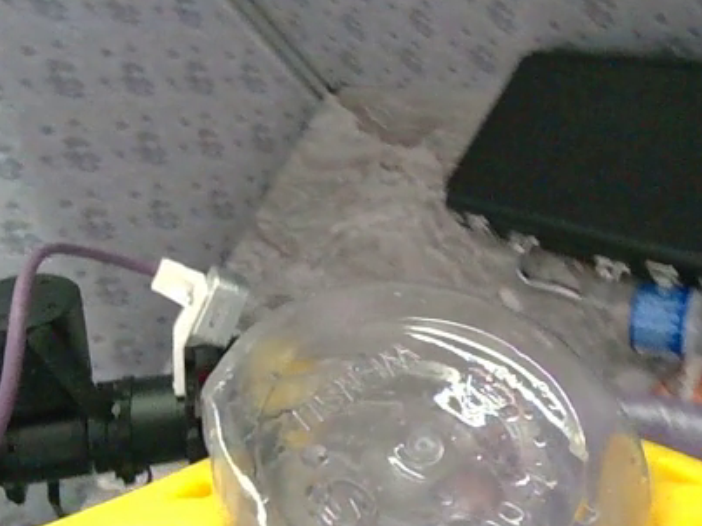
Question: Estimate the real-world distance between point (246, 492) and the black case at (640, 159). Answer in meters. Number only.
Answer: 0.564

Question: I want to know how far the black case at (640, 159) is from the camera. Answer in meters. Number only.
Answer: 0.565

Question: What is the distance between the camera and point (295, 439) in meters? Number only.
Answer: 0.089

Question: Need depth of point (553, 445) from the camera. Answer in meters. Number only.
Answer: 0.084

